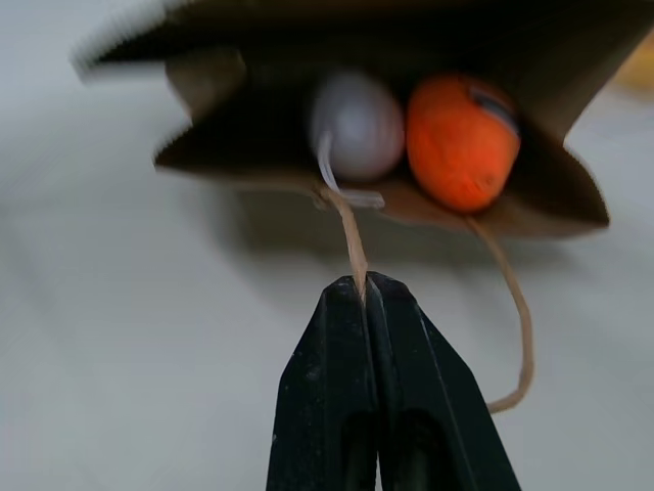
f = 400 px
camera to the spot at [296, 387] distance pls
Approximately 2.5 inches
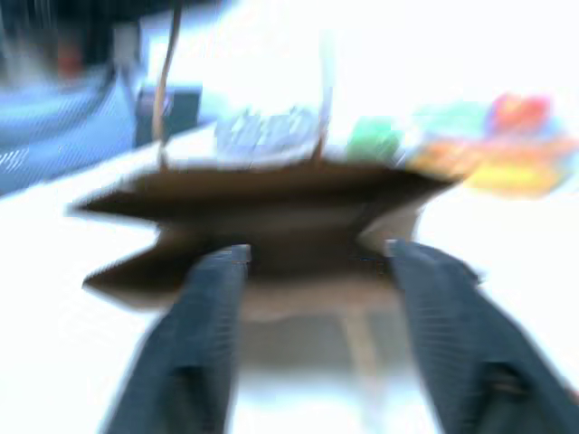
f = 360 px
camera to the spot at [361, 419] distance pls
Approximately 7.2 inches
